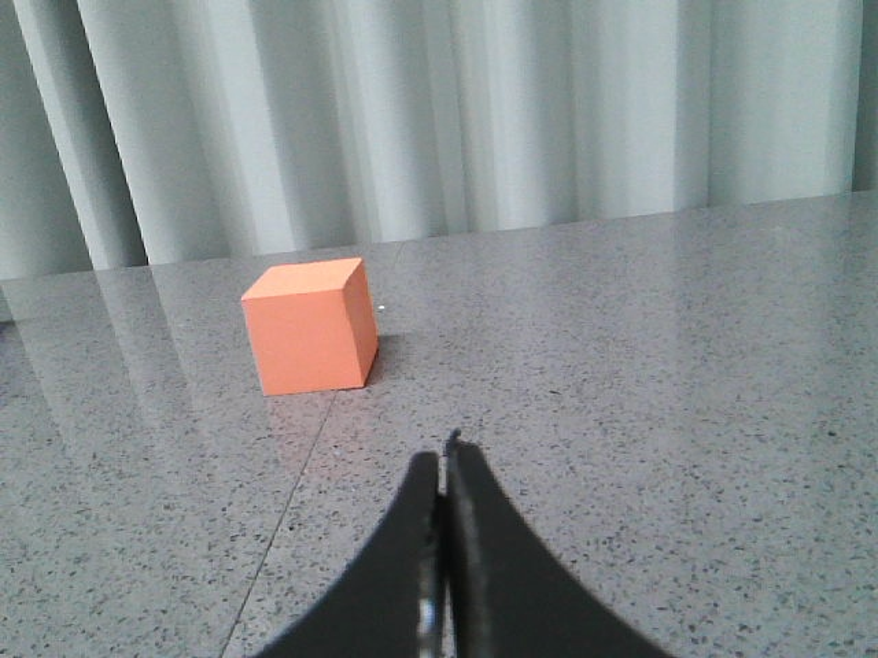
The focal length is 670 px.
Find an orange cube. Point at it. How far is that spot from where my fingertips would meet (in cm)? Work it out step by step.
Where the fingertips would meet: pixel (451, 498), depth ≈ 11.7 cm
Orange cube: pixel (312, 328), depth ≈ 38.3 cm
Forward = object depth − fingertip depth = 38.3 − 11.7 = 26.6 cm
Right of the fingertips ≈ -7.2 cm
Down from the fingertips ≈ -2.3 cm
Distance = √(forward² + right² + down²) = √(26.6² + (-7.2)² + (-2.3)²) = 27.7 cm
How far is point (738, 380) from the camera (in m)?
0.35
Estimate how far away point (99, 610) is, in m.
0.25
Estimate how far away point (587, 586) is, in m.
0.23
